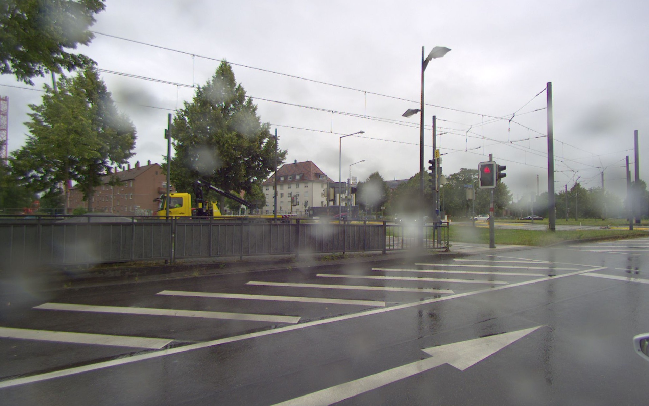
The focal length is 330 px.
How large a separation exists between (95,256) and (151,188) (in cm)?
8082

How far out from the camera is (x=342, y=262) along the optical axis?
8.26 metres

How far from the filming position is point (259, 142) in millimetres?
32660

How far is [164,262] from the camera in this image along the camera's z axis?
663 centimetres

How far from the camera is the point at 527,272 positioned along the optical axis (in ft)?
25.2

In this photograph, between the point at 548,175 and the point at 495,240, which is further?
the point at 548,175

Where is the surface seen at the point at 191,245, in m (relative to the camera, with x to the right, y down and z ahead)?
(-2.87, 0.82, 7.06)

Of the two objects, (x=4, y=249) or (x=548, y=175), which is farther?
(x=548, y=175)

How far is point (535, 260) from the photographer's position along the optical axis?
9318 mm

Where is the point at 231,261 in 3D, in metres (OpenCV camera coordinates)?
(-2.11, 1.18, 7.36)

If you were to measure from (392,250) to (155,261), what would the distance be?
20.9ft

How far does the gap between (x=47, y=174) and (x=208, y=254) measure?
24762 mm

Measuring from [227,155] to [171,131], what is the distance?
5168 millimetres

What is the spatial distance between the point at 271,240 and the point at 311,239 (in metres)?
1.10

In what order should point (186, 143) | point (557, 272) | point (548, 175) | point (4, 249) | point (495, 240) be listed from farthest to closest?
point (186, 143) > point (548, 175) > point (495, 240) > point (557, 272) > point (4, 249)

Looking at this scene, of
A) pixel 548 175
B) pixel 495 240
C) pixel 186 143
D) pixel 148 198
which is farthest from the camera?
pixel 148 198

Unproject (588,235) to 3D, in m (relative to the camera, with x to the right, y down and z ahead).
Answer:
(11.98, 1.34, 15.26)

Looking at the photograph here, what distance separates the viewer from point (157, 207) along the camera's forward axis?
78.8m

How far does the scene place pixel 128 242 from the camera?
645cm

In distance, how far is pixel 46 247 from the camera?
5.81 m

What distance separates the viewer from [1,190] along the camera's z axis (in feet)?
212

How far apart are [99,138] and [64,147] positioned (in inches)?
398

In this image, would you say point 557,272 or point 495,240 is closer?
point 557,272
